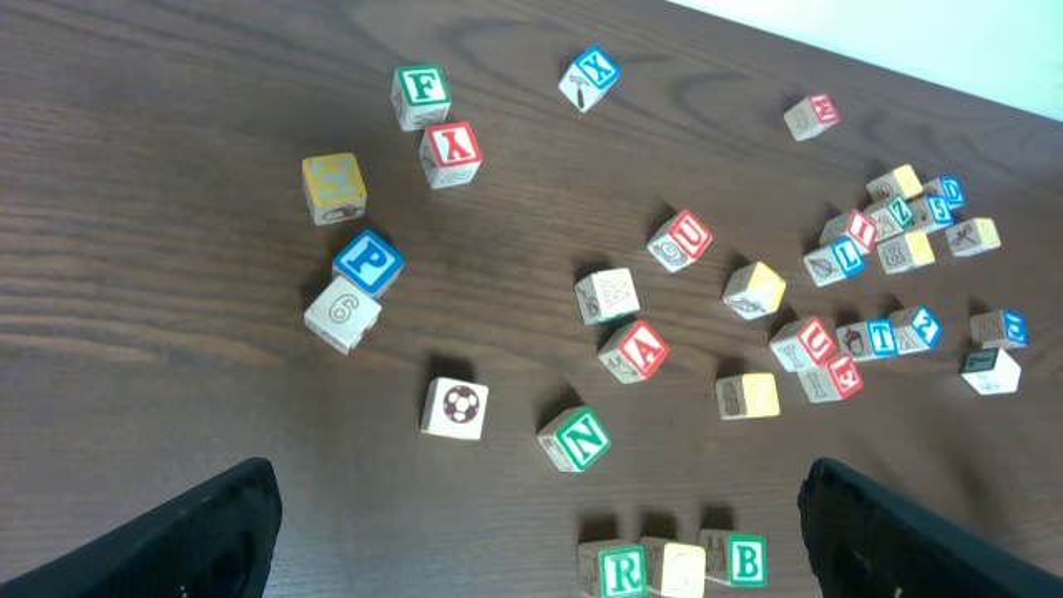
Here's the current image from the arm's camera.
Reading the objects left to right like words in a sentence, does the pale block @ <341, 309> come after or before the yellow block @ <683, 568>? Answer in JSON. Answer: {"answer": "before"}
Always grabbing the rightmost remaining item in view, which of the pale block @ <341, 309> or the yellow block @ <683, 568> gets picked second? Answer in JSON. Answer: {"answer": "the pale block"}
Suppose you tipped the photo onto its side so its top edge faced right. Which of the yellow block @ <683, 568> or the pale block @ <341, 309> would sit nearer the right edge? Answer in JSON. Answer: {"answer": "the pale block"}
